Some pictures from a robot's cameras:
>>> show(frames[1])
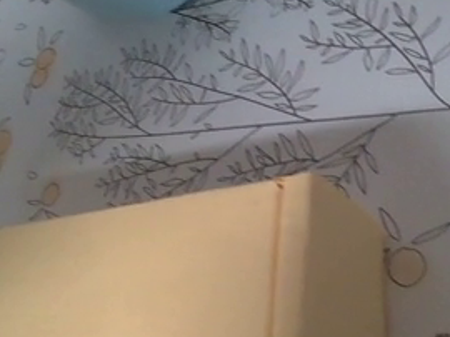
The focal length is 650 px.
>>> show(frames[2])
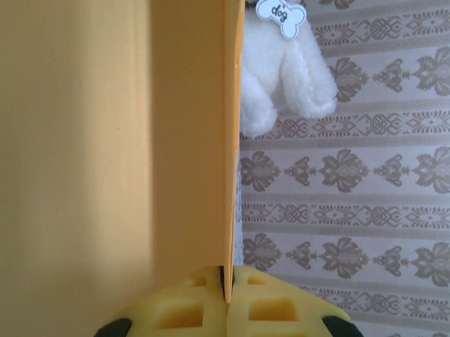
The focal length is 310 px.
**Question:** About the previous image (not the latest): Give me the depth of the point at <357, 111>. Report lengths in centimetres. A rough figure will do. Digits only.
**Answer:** 17

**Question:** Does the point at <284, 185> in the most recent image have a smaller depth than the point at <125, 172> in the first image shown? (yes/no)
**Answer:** No.

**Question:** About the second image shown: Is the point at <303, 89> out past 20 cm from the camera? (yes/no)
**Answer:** Yes.

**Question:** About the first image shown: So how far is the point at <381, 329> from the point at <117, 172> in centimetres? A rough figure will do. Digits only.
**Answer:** 11

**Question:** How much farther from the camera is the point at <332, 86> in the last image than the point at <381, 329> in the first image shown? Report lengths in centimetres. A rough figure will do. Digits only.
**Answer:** 17

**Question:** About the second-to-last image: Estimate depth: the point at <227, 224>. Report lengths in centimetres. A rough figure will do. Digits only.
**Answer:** 13

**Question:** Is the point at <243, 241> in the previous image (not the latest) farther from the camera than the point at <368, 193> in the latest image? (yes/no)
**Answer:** No.

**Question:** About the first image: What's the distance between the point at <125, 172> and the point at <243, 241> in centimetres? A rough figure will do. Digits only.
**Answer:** 9

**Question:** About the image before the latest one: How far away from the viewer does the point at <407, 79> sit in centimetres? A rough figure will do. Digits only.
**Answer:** 16

